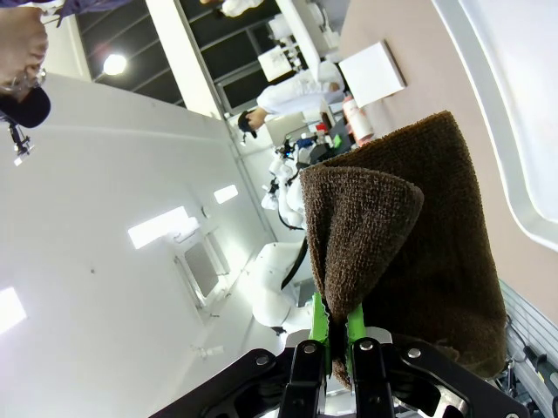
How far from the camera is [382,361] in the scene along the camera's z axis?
0.088 m

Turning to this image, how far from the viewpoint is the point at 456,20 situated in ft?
0.843

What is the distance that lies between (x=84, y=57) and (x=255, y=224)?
5259mm

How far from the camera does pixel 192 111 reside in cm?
486.2

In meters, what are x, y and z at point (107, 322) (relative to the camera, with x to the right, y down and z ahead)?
(-1.085, 0.677, 1.801)

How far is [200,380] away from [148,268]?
1.050 m

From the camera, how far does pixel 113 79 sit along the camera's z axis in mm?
5781

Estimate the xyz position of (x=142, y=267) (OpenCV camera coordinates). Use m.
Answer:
(-1.055, 0.393, 2.378)

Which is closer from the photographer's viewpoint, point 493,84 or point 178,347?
point 493,84

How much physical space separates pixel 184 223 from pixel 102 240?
1293mm

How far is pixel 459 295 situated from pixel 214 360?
2.992 metres

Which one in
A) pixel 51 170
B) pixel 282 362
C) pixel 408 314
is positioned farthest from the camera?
pixel 51 170

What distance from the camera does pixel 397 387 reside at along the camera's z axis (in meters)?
0.089

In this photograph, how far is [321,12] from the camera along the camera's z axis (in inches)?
157.01

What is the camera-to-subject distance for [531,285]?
1.074 feet

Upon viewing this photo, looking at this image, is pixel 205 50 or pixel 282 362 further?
pixel 205 50

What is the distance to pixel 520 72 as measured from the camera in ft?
0.701

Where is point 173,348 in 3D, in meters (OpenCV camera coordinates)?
(-0.804, 1.041, 2.314)

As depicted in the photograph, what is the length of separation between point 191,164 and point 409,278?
4.173 meters

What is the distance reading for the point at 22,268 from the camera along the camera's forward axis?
1.323m

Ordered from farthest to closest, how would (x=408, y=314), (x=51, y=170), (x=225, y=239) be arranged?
(x=225, y=239) > (x=51, y=170) > (x=408, y=314)

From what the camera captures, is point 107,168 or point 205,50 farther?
point 205,50

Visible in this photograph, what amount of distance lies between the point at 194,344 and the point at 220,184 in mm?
2776
